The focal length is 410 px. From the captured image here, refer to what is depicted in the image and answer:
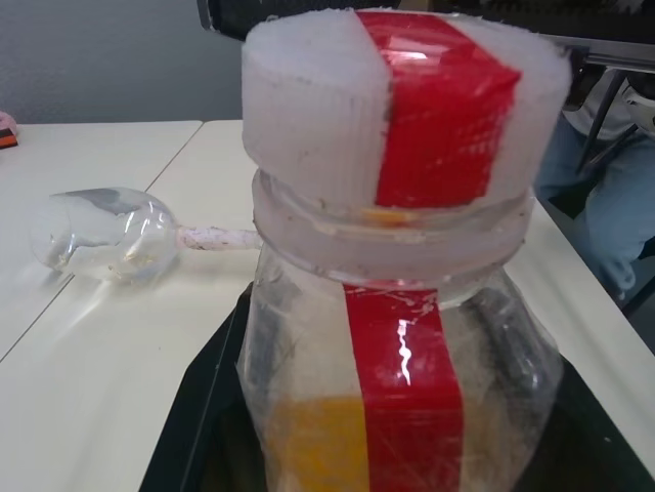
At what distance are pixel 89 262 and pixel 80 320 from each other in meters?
0.040

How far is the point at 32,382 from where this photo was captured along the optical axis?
237mm

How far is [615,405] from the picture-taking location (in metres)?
0.212

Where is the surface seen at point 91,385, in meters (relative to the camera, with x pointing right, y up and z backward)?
(-0.140, -0.081, -0.234)

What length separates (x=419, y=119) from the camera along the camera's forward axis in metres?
0.066

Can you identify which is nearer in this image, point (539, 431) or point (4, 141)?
point (539, 431)

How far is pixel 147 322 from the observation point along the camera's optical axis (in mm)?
272

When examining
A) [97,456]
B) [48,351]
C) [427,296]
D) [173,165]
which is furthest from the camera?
[173,165]

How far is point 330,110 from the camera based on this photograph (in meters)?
0.068

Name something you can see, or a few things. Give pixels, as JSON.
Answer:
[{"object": "wine glass", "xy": [103, 231]}]

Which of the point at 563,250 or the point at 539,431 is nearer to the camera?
the point at 539,431

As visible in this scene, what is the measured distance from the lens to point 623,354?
0.782 feet

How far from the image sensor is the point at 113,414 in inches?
8.57

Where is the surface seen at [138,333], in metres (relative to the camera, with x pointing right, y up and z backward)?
(-0.126, -0.057, -0.265)

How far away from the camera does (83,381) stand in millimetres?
236

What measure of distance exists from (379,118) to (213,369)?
0.049m

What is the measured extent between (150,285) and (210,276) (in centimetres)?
4.4

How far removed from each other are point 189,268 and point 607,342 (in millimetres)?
292
